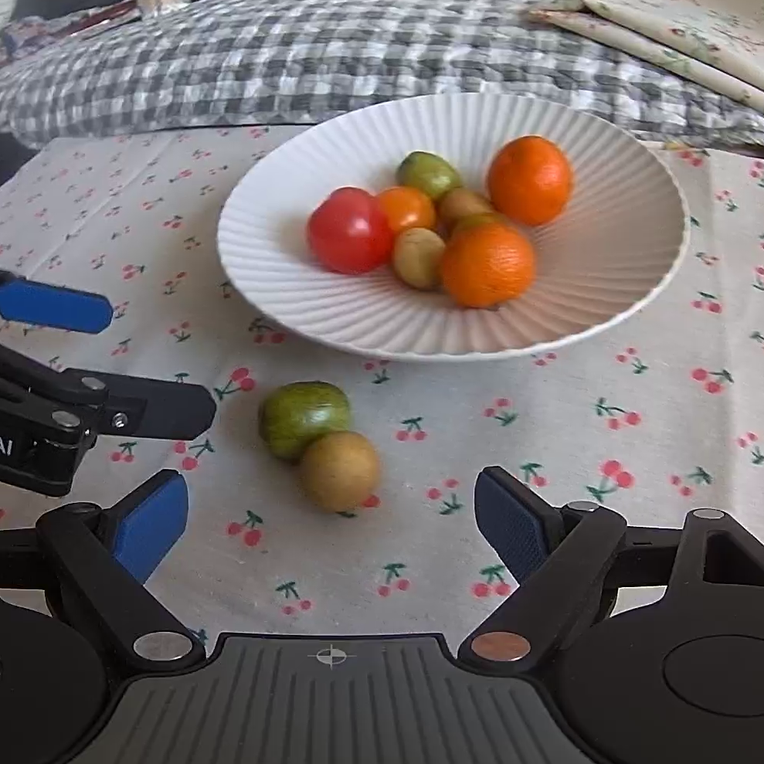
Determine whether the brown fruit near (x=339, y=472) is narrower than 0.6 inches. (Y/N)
N

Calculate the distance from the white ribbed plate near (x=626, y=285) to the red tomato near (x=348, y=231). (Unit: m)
0.116 metres

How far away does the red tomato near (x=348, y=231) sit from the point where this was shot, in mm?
242 millimetres

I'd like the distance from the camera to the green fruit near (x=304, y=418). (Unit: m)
0.202 metres

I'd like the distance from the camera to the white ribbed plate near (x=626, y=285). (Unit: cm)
19.5 centimetres

